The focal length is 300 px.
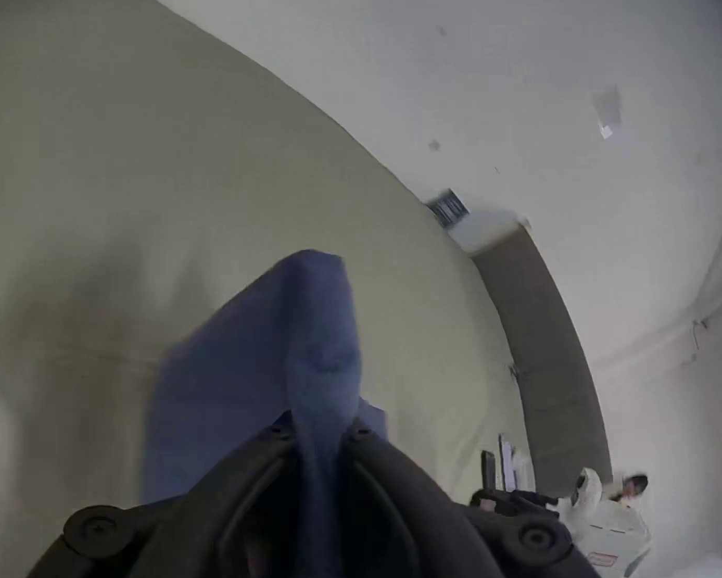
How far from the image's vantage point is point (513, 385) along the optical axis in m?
0.91

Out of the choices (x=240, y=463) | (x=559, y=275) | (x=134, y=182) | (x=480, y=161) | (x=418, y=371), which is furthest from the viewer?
(x=559, y=275)

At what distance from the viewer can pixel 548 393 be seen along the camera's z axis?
0.88m

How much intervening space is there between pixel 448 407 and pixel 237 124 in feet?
2.15

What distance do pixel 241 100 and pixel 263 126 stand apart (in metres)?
0.08

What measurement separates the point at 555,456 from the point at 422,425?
717 mm

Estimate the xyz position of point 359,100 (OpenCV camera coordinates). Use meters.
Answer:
(0.013, -0.624, 0.852)

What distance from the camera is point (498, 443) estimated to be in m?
0.68

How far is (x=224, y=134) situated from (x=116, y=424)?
0.42 meters

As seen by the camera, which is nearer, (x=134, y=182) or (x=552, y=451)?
(x=134, y=182)

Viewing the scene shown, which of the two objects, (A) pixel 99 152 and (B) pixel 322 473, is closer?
(B) pixel 322 473

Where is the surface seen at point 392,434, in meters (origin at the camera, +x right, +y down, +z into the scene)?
(0.049, 0.202, 0.381)

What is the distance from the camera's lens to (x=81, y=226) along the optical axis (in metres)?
0.17

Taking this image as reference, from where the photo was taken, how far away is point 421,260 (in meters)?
0.78

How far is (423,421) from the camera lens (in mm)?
458

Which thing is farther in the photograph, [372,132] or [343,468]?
[372,132]

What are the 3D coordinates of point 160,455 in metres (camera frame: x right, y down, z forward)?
(-0.140, 0.121, 0.156)

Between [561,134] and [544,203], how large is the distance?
1.231ft

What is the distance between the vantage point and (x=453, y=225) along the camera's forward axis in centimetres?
133.8

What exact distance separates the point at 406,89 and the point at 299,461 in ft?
3.45

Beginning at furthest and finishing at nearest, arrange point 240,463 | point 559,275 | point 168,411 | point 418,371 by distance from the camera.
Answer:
1. point 559,275
2. point 418,371
3. point 168,411
4. point 240,463

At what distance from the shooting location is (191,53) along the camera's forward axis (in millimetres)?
422

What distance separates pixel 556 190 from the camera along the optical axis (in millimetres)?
1188
